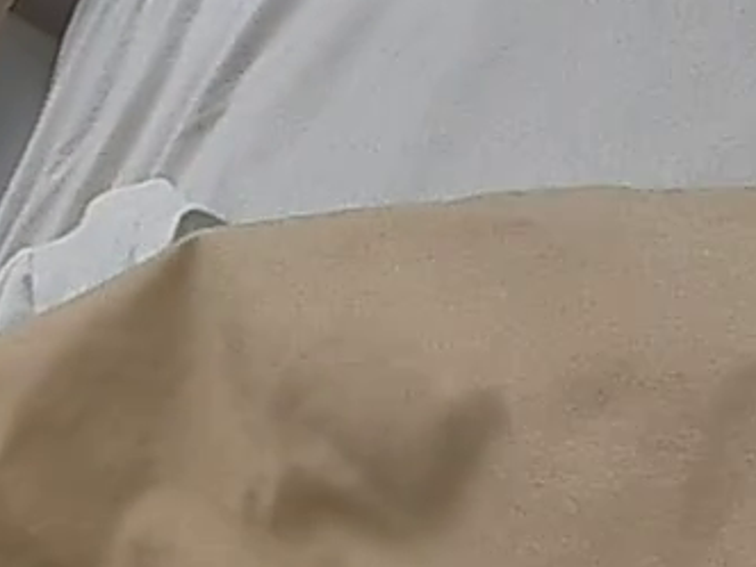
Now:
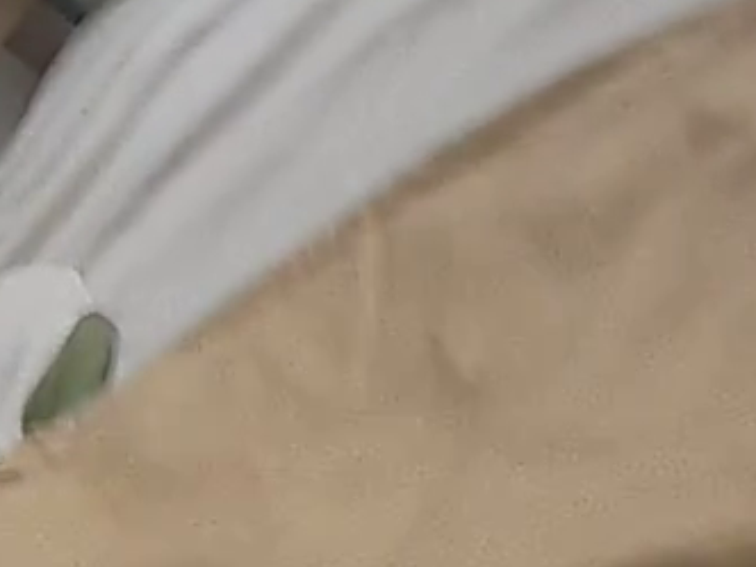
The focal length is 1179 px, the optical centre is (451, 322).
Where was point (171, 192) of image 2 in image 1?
[244, 85]
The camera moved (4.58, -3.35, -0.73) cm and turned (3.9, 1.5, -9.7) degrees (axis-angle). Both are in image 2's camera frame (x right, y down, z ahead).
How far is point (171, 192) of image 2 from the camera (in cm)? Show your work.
In image 1: (244, 85)
Lens distortion: small
Corrected for the turn = (244, 85) rotated by (-3.9, -1.5, 9.7) degrees = (251, 133)
Disparity in x = 251 − 171 = 80 px
Pixels from centre = 251 − 451 = -200 px
Depth = (focal length × move right − pixels from centre × move ahead) / disparity = (1179 × 4.58 − (-200) × (-0.73)) / 80 = (5399.82 − 146) / 80 = 5253.82 / 80 = 65.7 cm
